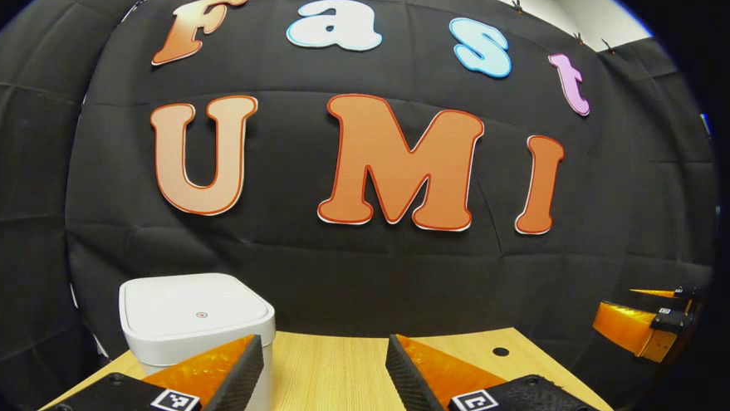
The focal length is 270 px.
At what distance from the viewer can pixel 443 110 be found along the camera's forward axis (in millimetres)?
549

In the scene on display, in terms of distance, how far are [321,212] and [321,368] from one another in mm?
415

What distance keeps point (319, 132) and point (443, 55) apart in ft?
1.270

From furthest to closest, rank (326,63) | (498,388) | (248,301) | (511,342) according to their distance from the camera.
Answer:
1. (511,342)
2. (326,63)
3. (248,301)
4. (498,388)

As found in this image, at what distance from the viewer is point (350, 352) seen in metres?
0.582

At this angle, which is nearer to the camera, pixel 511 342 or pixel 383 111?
pixel 383 111

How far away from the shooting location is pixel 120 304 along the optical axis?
216 mm

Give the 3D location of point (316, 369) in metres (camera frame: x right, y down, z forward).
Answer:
(-0.097, 0.426, 0.495)

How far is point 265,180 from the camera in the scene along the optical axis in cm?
53.9

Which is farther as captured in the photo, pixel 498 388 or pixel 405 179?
pixel 405 179

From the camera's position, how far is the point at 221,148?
0.515 metres

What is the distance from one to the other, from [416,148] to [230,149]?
40.4cm

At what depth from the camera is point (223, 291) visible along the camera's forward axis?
34.4cm

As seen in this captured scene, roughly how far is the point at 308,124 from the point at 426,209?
12.90 inches

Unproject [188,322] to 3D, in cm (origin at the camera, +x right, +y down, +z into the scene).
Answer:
(-20.2, 15.7, 23.2)

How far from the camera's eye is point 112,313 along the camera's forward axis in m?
0.488

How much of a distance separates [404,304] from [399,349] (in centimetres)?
54.7

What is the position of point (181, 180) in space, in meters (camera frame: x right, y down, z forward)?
(-0.431, -0.074, 0.520)

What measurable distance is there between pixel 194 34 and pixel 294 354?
1011 millimetres

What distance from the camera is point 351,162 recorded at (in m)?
0.543

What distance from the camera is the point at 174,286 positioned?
32.5 cm

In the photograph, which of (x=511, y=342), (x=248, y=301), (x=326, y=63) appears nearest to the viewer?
(x=248, y=301)

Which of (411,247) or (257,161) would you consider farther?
(411,247)
